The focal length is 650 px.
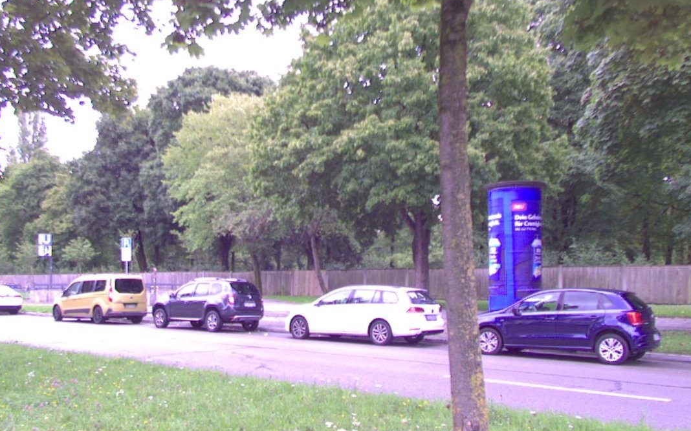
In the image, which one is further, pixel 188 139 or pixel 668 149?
pixel 188 139

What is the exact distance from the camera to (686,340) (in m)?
14.7

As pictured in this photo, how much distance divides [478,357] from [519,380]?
396 cm

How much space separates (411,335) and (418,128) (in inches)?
323

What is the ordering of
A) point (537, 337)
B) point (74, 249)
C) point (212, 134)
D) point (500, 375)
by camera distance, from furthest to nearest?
point (74, 249), point (212, 134), point (537, 337), point (500, 375)

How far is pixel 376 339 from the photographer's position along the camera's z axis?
1573 cm

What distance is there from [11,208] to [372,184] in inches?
2615

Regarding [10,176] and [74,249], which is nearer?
[10,176]

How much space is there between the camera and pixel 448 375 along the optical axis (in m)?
10.2

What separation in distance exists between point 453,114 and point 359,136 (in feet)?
56.3

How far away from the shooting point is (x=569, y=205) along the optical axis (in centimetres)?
3864

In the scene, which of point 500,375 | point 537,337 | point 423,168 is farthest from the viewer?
point 423,168

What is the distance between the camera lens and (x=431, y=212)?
2493 cm

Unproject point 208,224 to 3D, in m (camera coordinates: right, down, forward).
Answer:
(-8.50, 0.54, 39.59)

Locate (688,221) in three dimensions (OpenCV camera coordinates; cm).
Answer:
(1770, 34, 3474)

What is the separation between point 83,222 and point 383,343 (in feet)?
173

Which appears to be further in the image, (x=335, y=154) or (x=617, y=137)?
(x=335, y=154)

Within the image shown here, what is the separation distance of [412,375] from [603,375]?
124 inches

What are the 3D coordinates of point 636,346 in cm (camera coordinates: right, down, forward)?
(539, 239, 1223)

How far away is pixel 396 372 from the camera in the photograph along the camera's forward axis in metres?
10.3

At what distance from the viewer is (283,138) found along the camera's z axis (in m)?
23.9

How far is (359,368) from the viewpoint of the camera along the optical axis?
36.1ft

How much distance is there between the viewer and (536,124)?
947 inches
